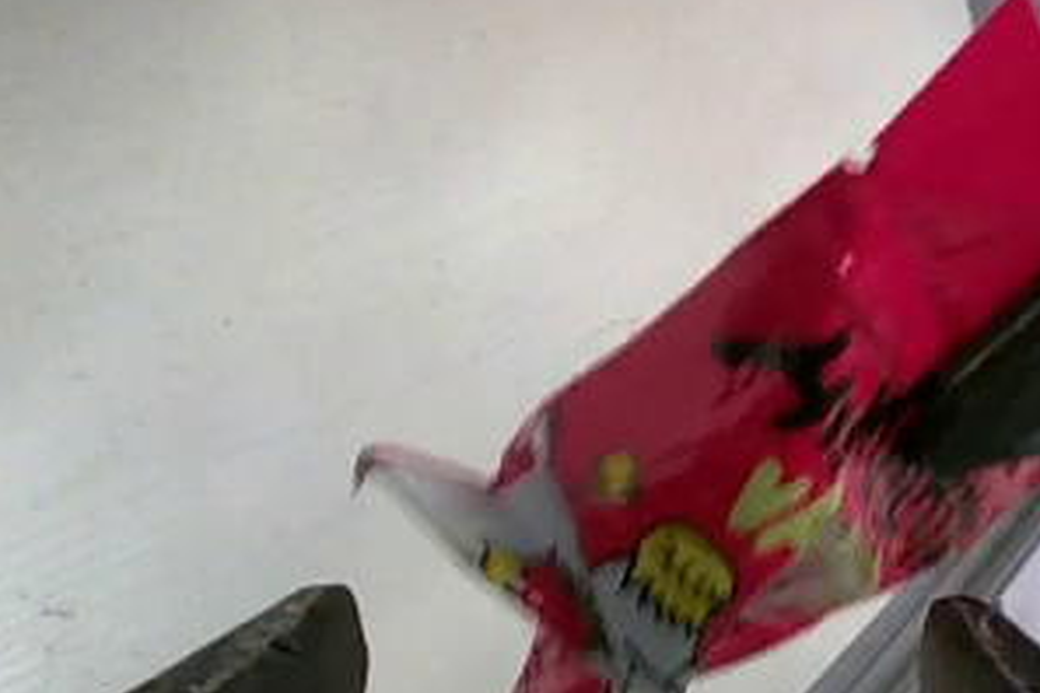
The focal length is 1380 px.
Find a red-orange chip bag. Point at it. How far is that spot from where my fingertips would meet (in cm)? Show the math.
Where the fingertips would meet: pixel (635, 623), depth: about 14.9 cm
Red-orange chip bag: pixel (705, 491), depth: about 14.8 cm
Forward = object depth - fingertip depth = 14.8 - 14.9 = -0.1 cm
Right of the fingertips: about 0.8 cm
Down from the fingertips: about -1.4 cm
Distance = sqrt(forward^2 + right^2 + down^2) = sqrt((-0.1)^2 + 0.8^2 + (-1.4)^2) = 1.6 cm
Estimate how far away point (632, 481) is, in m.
0.15
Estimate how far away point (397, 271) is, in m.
0.35
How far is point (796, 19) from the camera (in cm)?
53.1
